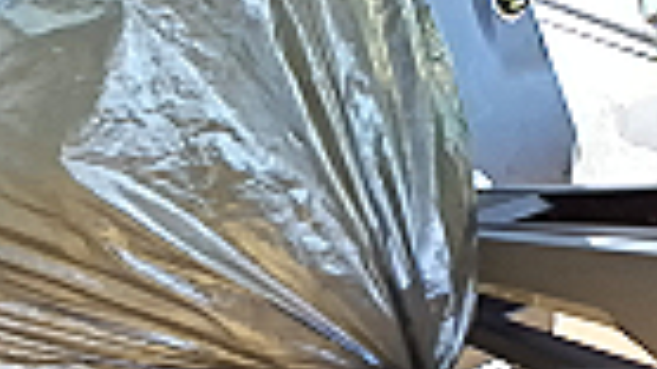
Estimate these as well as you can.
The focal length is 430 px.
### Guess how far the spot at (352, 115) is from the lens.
Estimated at 13.8 cm.

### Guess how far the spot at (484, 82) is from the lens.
Estimated at 54.5 cm.

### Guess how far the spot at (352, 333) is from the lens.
Estimated at 12.2 cm.

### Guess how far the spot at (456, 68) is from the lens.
Estimated at 53.9 cm.

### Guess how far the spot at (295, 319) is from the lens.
Estimated at 12.3 cm.

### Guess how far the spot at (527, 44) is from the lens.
Estimated at 57.2 cm.

